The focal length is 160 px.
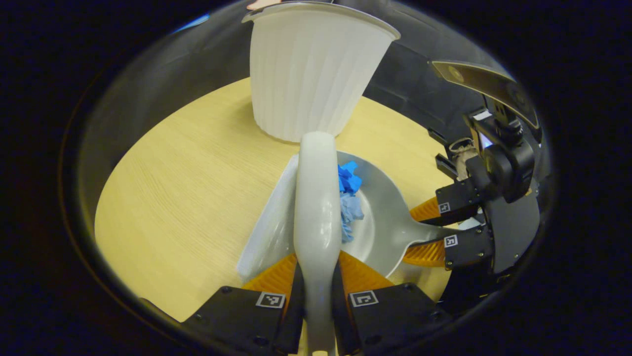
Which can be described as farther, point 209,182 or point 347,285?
point 209,182

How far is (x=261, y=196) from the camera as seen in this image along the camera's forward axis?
0.779 feet

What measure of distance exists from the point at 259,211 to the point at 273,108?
19.9cm

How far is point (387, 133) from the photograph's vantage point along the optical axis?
43.9cm

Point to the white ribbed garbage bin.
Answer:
(306, 74)

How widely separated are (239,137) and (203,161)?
0.097 metres

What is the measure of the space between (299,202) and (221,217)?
6.28 inches

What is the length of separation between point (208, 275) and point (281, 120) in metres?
0.315

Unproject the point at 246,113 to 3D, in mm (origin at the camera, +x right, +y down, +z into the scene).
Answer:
(-179, -200, 351)

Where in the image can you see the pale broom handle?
[316, 207]

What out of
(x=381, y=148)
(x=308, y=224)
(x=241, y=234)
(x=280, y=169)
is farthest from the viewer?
(x=381, y=148)

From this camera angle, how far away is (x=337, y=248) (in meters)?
0.108

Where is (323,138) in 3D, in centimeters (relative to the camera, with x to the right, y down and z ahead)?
(0.8, -4.6, 14.4)

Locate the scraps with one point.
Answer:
(348,190)

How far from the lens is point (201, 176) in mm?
232

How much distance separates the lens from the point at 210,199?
0.702ft

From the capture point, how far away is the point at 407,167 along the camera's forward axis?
1.199 feet

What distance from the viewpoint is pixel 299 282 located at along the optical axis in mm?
88

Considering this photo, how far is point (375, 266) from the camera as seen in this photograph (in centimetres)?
18.3

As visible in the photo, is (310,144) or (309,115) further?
(309,115)

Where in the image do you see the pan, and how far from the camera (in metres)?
(385, 222), 0.236 metres

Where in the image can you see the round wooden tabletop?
[187,178]
